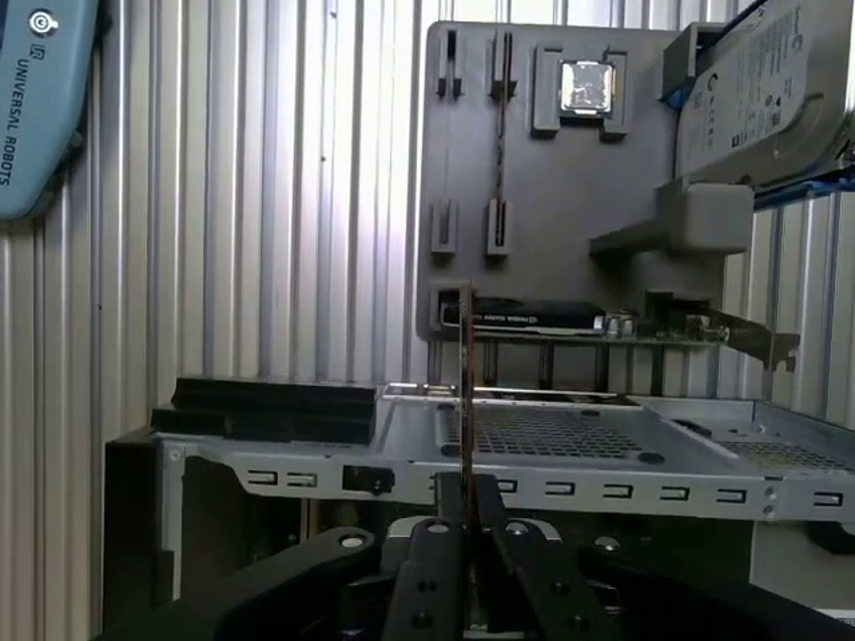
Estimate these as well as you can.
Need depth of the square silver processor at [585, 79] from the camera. around 34.0 centimetres
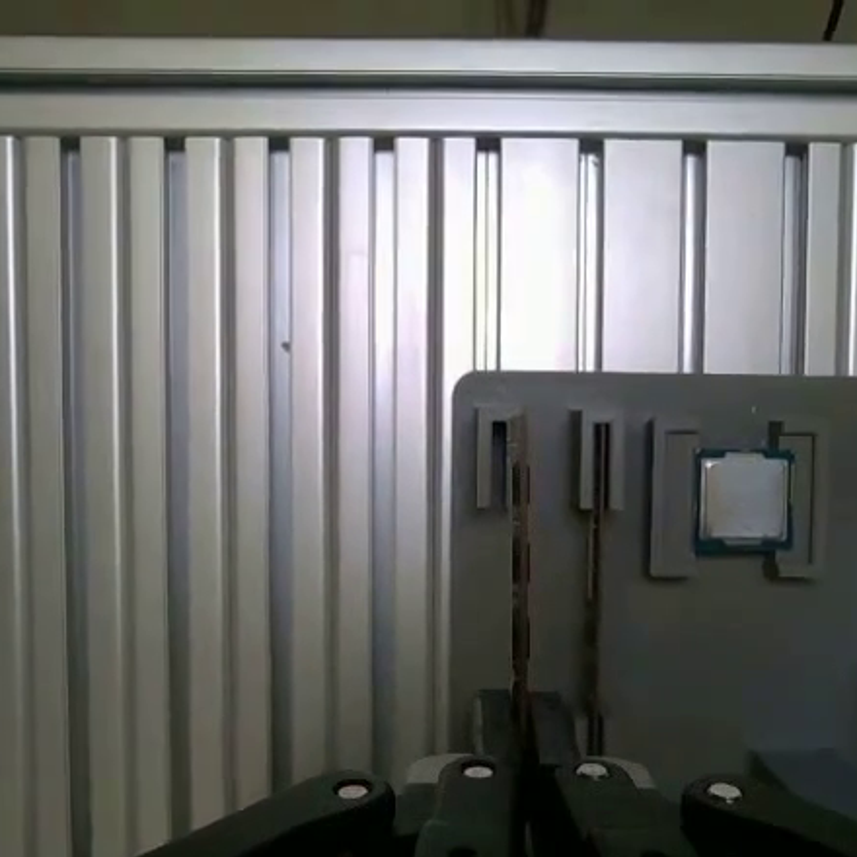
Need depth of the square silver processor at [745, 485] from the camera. around 27.6 centimetres
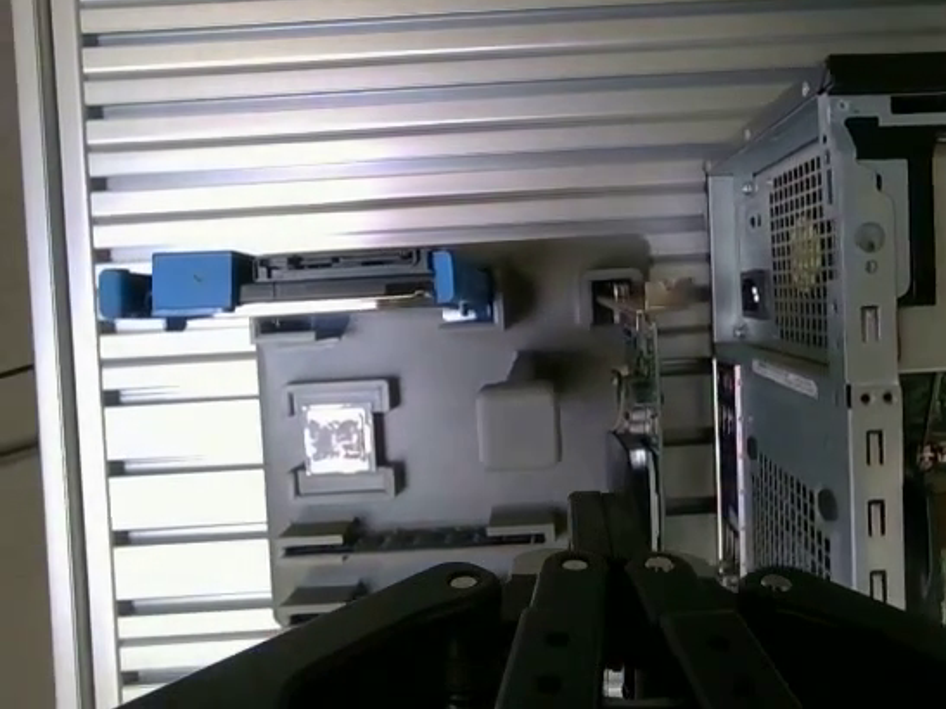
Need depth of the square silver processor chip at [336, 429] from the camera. around 35.9 centimetres
